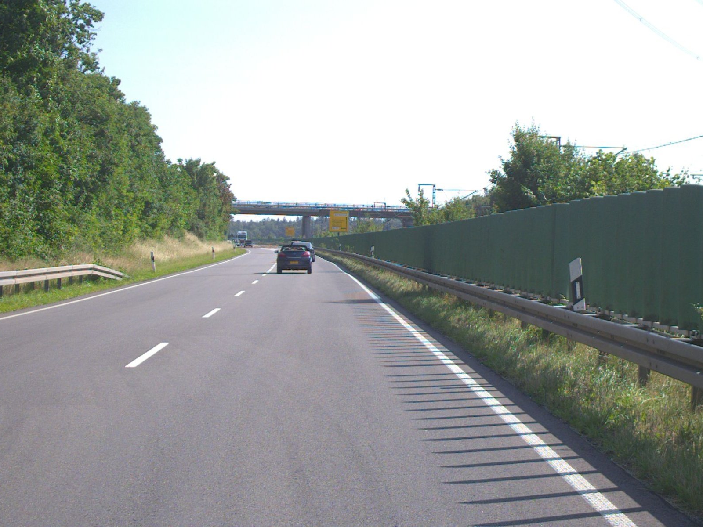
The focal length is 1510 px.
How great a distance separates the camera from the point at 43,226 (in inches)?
2104

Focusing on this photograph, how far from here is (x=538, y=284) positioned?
21650 mm

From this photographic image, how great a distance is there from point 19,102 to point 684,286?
36.3 metres

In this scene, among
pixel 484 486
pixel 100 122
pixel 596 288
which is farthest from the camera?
pixel 100 122

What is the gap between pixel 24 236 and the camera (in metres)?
50.2

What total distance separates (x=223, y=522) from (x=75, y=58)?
201 feet

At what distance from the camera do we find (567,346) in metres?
19.0

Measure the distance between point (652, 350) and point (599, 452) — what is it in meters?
2.28

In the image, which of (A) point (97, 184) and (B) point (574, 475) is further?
(A) point (97, 184)

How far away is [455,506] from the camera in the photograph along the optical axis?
859 centimetres

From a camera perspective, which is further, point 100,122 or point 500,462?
point 100,122

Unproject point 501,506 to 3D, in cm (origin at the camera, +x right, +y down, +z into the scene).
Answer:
(86, 139, 869)

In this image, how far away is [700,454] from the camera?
9627mm

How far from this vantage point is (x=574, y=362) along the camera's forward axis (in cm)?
1681

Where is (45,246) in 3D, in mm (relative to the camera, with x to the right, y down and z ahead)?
(-11016, -600, 54091)

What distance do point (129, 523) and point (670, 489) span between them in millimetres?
3290

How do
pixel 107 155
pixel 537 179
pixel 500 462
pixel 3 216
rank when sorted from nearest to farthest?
pixel 500 462 < pixel 537 179 < pixel 3 216 < pixel 107 155

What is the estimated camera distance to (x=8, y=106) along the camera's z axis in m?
44.0

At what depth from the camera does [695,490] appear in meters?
8.92

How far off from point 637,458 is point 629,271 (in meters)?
5.00

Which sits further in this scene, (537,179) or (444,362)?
(537,179)

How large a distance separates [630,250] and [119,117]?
56185mm

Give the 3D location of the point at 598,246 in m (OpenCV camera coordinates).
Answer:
(2.78, -0.19, 16.94)
